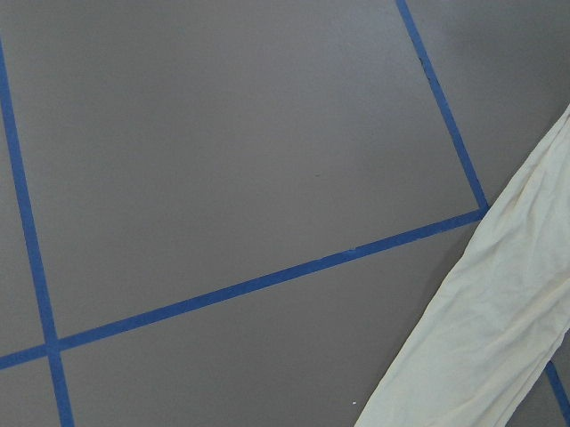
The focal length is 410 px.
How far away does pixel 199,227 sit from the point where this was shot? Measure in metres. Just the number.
0.369
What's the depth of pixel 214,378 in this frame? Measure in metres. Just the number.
0.343
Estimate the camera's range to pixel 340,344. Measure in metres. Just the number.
0.356
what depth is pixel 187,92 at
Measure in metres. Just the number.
0.395
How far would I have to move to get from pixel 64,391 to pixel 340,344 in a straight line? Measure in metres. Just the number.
0.229
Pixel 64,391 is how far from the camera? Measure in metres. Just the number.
0.333
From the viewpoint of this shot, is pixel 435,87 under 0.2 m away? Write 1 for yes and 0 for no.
0
